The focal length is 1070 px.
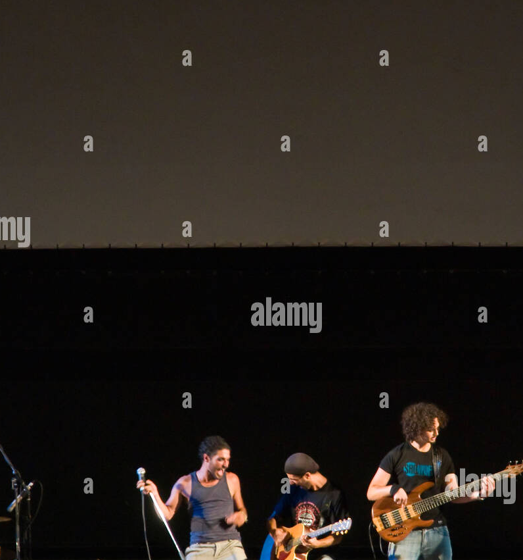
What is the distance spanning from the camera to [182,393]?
11.0 m

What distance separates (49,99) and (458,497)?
5.45 m

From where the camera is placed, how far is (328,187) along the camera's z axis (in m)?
10.4

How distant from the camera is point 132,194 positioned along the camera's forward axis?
1041cm

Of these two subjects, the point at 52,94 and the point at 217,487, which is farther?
the point at 52,94

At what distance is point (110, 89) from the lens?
1043 centimetres

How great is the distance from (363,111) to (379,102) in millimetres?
169

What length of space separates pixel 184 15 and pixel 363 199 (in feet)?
8.05

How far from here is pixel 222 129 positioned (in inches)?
411

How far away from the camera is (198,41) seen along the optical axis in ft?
34.3

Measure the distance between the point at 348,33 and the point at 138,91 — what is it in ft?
6.83

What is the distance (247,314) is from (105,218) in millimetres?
1695

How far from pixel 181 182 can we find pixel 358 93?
189cm

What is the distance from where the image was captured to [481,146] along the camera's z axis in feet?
33.5

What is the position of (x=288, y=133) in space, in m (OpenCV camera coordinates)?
(0.26, -1.40, 10.41)

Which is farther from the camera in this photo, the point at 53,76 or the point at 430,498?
the point at 53,76

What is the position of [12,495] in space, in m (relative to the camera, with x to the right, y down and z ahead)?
(-2.58, 2.22, 11.02)

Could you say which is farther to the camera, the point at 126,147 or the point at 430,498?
the point at 126,147

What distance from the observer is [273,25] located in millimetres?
10443

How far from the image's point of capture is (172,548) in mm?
10968

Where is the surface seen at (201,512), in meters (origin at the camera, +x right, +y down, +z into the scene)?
(-0.49, 1.88, 8.60)
